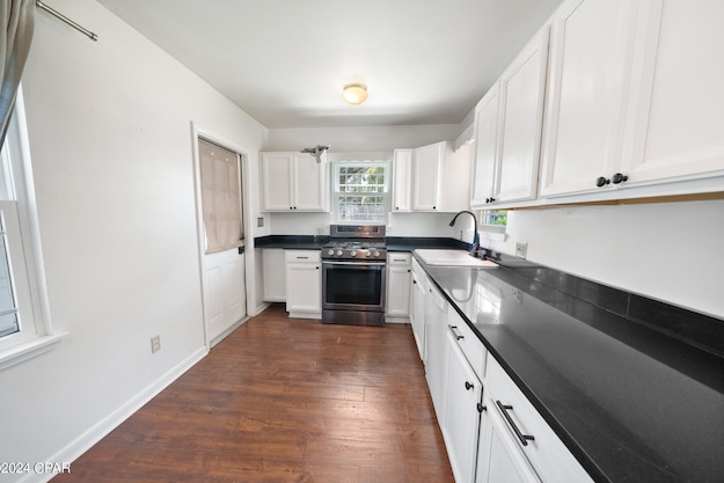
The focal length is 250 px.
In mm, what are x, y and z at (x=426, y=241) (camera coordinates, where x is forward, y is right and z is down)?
(3399, 876, -1)

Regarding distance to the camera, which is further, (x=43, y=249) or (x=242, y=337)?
(x=242, y=337)

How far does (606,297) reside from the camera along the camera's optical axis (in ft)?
3.60

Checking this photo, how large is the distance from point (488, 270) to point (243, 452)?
1.91 meters

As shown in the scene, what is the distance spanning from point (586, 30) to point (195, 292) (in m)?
2.85

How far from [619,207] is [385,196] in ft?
8.31

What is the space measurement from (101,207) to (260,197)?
1872 millimetres

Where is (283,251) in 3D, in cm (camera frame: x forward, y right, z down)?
(329, -104, 14)

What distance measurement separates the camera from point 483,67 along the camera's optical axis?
1.99 m

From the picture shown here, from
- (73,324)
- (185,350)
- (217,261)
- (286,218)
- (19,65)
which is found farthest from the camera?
(286,218)

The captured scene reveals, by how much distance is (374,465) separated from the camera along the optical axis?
51.9 inches

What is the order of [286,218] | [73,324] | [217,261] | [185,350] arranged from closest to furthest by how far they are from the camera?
[73,324] < [185,350] < [217,261] < [286,218]

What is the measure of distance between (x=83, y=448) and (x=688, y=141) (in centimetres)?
276

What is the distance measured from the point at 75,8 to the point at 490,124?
2395 mm

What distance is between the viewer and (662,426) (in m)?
0.49

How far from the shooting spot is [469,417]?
102cm

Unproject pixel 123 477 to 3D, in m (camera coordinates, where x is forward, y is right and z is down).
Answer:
(1.23, -1.19, 1.17)

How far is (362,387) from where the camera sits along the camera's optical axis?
189cm

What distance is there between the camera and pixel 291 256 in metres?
3.03

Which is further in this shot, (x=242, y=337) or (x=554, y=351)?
(x=242, y=337)

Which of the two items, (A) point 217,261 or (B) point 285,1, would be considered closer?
(B) point 285,1

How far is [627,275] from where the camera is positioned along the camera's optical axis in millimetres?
1030

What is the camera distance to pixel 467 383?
101cm
